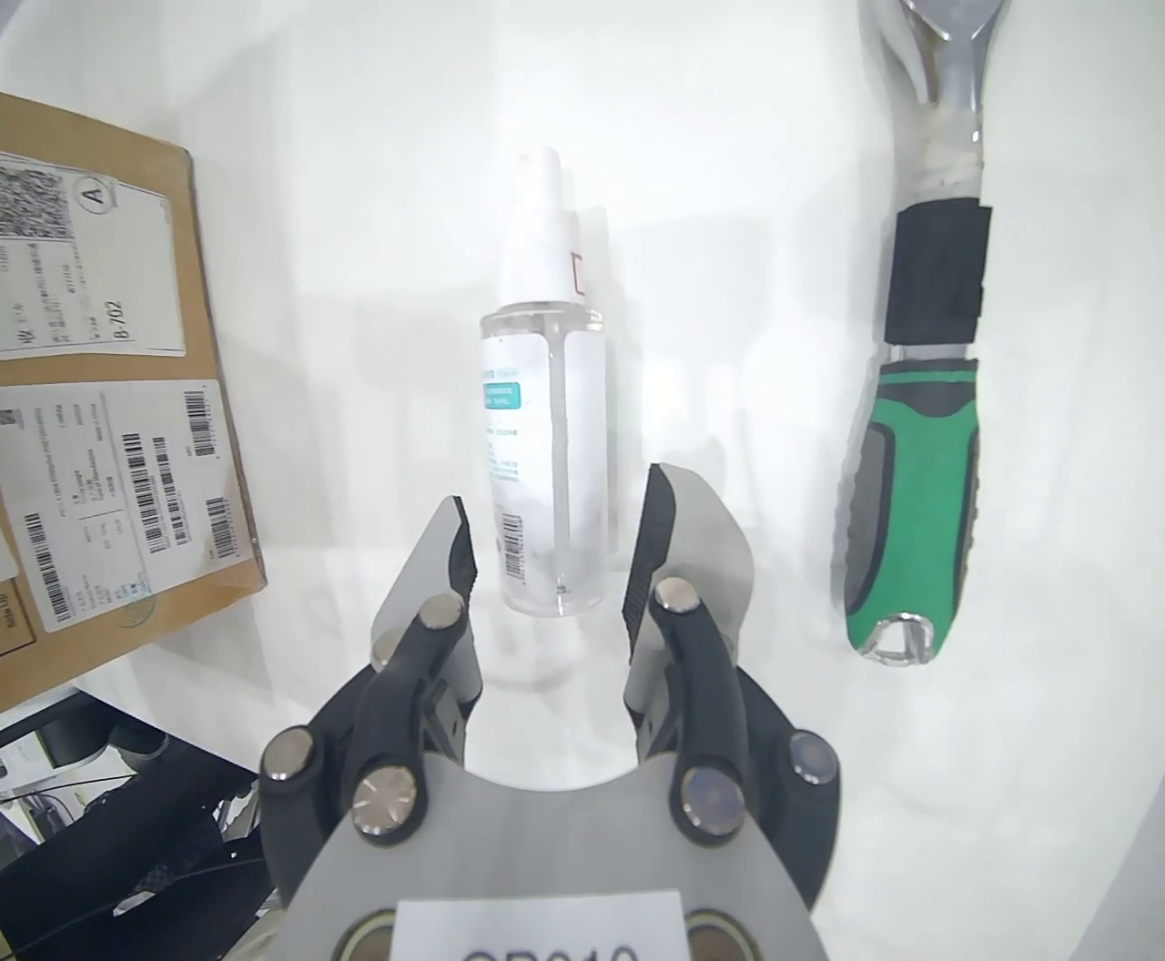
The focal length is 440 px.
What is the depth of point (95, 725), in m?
1.019
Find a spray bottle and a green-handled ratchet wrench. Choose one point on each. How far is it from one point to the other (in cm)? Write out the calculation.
Spray bottle: at (546, 428), depth ~ 13.2 cm
Green-handled ratchet wrench: at (915, 510), depth ~ 11.2 cm
Offset across the image ~ 10.1 cm
Depth offset = 13.2 - 11.2 = 2.0 cm
Straight-line distance = sqrt(offset across the image**2 + depth offset**2) = sqrt(10.1**2 + 2.0**2) = 10.3 cm
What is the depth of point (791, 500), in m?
0.146
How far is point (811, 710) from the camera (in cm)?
16.1
